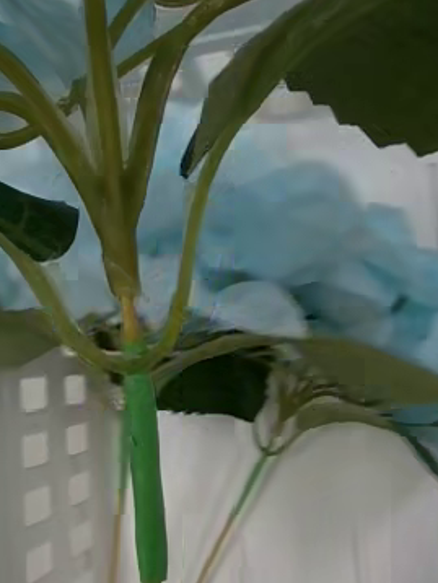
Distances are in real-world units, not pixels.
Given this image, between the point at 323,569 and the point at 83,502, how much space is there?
0.126 meters

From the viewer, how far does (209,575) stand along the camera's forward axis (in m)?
0.329

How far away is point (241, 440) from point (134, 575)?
0.309ft

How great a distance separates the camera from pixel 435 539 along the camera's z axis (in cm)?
31.0

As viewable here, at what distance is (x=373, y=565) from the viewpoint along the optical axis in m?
0.315

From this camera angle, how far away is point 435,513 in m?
0.312

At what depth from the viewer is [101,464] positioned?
0.346 m

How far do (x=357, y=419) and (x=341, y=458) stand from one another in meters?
0.022

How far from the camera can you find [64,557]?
0.307 meters

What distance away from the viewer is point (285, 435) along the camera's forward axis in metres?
0.329

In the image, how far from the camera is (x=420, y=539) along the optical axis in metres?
0.312

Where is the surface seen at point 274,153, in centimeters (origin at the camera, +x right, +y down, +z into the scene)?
(2.8, -7.2, 34.4)

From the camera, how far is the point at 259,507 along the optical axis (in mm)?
328

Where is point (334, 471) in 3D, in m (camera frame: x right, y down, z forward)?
(0.057, 0.090, 0.323)

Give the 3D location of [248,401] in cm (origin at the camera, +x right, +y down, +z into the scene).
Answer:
(1.4, 5.3, 31.2)

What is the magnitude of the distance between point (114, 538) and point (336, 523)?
0.117 meters
